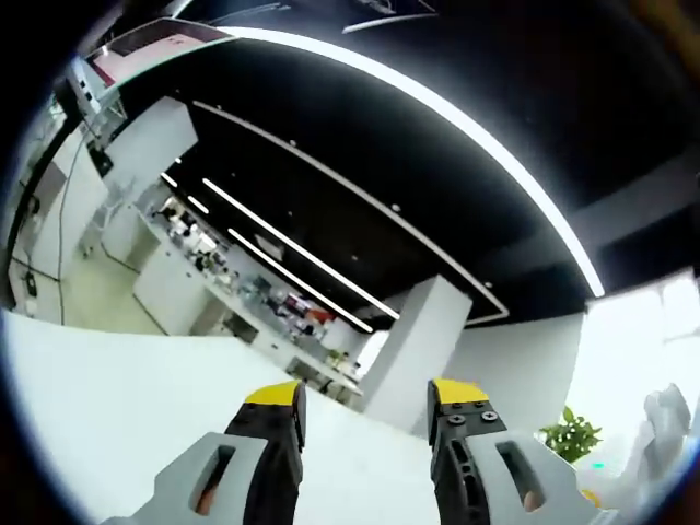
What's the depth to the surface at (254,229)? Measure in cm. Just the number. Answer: 495.7
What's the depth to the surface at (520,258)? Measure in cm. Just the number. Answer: 224.0
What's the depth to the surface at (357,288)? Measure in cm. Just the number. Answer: 475.3
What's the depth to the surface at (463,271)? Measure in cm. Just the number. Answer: 276.4
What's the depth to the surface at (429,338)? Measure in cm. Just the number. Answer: 281.9
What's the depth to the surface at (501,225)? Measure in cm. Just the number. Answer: 210.3
